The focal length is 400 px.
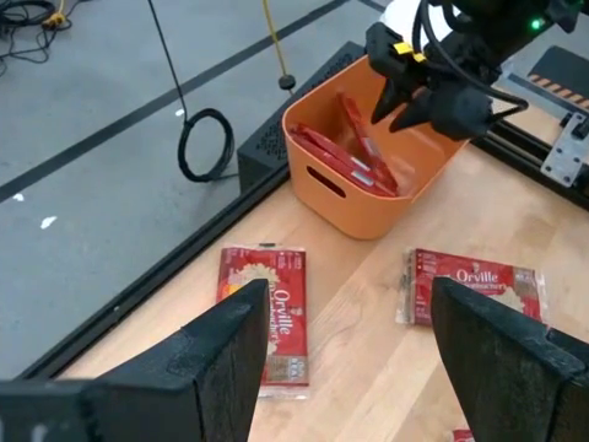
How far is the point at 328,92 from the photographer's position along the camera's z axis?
52.6cm

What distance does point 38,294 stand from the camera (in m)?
1.340

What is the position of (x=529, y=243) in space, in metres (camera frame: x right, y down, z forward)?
(0.331, 0.032, 0.536)

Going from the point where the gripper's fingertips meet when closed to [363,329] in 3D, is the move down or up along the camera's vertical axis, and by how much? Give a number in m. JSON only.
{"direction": "down", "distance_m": 0.106}

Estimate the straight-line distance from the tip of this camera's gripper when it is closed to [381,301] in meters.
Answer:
0.386

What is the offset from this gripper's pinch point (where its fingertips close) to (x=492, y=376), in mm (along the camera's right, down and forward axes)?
(21, 10, -36)

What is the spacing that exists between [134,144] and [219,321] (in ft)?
5.869

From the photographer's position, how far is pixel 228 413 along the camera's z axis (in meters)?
0.070

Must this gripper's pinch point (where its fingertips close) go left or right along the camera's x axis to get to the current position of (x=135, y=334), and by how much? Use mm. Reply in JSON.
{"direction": "left", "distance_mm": 189}

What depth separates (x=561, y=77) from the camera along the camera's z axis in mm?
2224

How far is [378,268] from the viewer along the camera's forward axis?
502 millimetres

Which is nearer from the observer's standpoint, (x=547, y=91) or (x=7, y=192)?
(x=7, y=192)

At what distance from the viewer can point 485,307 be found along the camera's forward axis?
3.11 inches

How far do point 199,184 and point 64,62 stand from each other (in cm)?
103.7

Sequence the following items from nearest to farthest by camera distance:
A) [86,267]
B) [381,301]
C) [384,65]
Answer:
[384,65] < [381,301] < [86,267]

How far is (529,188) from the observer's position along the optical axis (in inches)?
23.40

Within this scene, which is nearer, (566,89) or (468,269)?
(468,269)

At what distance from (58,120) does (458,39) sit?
1835 mm

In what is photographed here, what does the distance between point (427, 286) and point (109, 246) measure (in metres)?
1.264

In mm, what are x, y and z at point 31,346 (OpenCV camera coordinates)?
(-800, 384, 1249)

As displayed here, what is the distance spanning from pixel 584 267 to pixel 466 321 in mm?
571

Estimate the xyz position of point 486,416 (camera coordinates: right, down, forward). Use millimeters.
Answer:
(38, 39, 75)

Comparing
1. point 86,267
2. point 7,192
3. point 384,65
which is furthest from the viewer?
point 7,192

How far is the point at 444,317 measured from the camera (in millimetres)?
93

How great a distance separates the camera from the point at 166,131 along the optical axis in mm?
1755

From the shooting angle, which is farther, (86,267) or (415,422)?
(86,267)

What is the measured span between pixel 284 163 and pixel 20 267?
124.7cm
